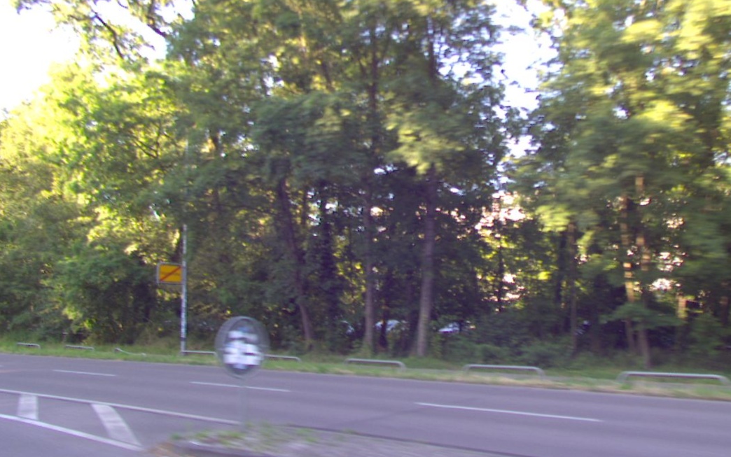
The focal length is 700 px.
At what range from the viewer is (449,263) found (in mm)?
24831

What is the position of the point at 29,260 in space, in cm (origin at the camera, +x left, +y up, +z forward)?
(1739, -171, 3733)

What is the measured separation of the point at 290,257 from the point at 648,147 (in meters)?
15.1

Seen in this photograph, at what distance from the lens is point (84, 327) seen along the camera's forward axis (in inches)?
1214

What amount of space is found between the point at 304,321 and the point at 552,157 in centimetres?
1397

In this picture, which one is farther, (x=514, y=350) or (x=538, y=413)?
(x=514, y=350)

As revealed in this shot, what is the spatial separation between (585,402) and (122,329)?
29.9 m

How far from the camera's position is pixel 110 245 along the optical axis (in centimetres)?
2929

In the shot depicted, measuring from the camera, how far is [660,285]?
52.8 feet

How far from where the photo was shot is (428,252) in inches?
835

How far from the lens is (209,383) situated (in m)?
15.5

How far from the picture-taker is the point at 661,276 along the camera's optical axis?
16.2m

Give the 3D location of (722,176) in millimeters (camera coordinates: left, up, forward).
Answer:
(-8257, 1176, 15925)

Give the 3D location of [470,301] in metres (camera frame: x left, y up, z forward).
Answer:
(-5.38, -3.62, 35.32)

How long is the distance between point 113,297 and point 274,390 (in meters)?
18.6

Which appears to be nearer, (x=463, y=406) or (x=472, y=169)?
(x=463, y=406)

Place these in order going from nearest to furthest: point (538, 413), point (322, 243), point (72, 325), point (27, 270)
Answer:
point (538, 413) → point (322, 243) → point (72, 325) → point (27, 270)

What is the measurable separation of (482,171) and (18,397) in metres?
15.0

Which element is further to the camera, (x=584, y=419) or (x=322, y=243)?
(x=322, y=243)

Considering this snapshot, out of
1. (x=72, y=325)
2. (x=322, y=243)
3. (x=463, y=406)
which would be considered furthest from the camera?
(x=72, y=325)

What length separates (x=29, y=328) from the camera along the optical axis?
37.7 metres

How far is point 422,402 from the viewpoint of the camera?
11.4 meters

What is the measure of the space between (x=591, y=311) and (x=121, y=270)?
19.8m
